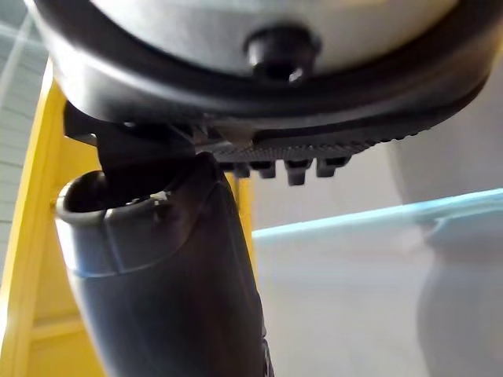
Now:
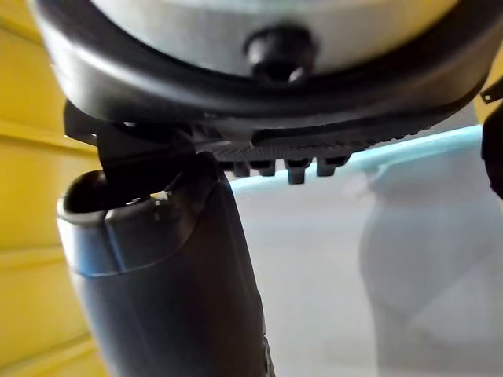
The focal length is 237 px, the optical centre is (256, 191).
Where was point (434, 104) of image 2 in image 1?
on the gripper
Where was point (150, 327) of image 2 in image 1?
on the gripper
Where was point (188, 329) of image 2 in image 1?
on the gripper
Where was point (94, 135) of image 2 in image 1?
on the gripper
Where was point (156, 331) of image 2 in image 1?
on the gripper
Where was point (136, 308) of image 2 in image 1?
on the gripper
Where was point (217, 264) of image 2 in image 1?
on the gripper
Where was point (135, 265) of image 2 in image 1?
on the gripper
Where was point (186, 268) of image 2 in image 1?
on the gripper
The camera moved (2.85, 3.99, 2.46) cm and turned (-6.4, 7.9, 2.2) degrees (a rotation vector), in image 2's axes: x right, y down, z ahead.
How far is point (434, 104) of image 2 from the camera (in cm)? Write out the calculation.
In image 1: it moves with the camera, so can't triangulate
Estimated depth ≈ 6.2 cm
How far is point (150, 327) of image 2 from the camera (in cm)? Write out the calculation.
In image 1: it moves with the camera, so can't triangulate
Estimated depth ≈ 6.7 cm
